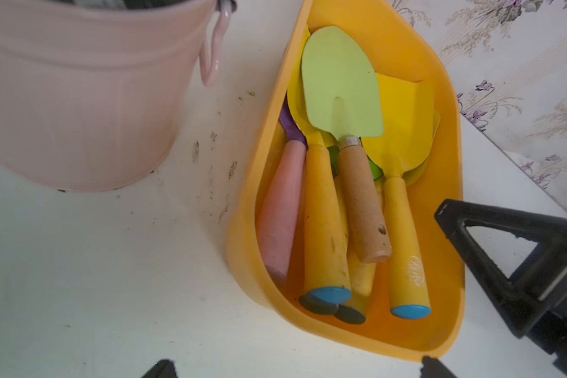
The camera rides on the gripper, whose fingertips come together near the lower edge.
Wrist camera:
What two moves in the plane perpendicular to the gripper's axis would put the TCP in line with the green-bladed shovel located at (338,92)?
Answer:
Right 2.7 cm, up 6.7 cm.
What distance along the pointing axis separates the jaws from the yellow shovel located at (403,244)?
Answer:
10.6 cm.
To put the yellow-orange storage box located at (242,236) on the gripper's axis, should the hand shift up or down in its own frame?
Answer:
Up.
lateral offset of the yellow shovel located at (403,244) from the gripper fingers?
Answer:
Right 6.9 cm.
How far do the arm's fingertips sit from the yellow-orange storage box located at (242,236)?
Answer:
5.6 cm.
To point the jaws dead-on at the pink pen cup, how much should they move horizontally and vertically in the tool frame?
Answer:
Left 7.2 cm, up 8.0 cm.
